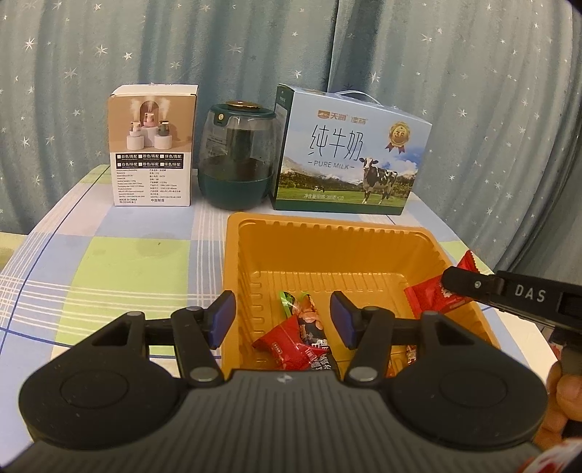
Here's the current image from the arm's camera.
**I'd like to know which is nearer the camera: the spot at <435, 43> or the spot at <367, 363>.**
the spot at <367, 363>

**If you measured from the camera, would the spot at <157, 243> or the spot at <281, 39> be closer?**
the spot at <157, 243>

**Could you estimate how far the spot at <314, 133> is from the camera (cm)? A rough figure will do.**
about 40 cm

